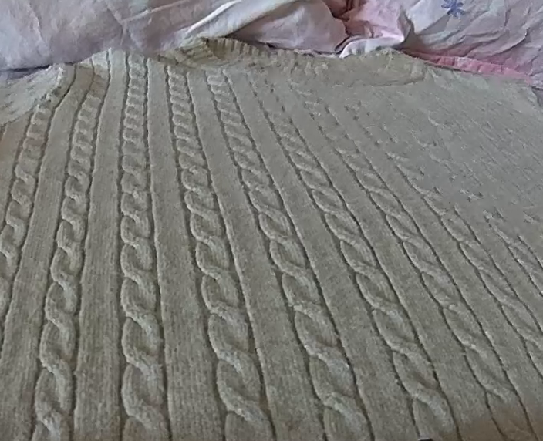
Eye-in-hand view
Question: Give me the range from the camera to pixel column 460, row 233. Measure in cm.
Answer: 20 centimeters.

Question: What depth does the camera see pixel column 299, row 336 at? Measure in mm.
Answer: 145 millimeters.

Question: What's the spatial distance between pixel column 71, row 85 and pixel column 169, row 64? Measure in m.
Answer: 0.08 meters.

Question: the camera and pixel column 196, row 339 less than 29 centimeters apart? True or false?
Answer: True.

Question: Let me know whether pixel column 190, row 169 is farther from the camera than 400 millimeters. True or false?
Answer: False.

